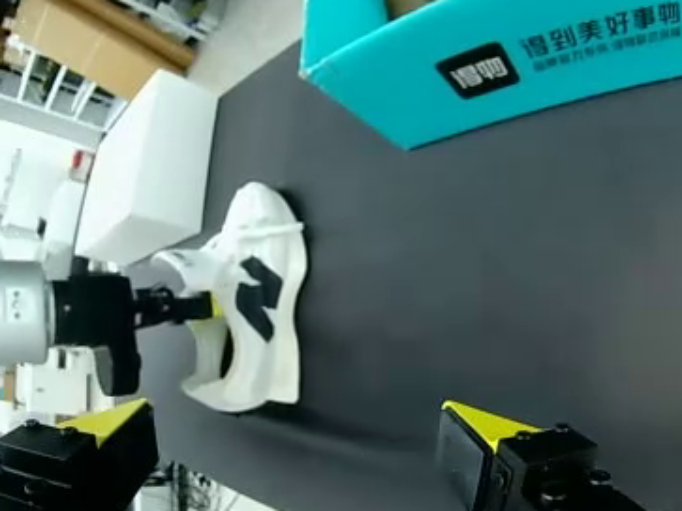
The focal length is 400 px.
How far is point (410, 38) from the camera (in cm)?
24.1
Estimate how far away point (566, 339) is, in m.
0.255
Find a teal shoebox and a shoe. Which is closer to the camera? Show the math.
Teal shoebox: pixel (436, 68), depth ≈ 26.9 cm
Shoe: pixel (252, 265), depth ≈ 45.2 cm
Depths: 26.9 < 45.2
Closer: teal shoebox
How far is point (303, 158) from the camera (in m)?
0.521
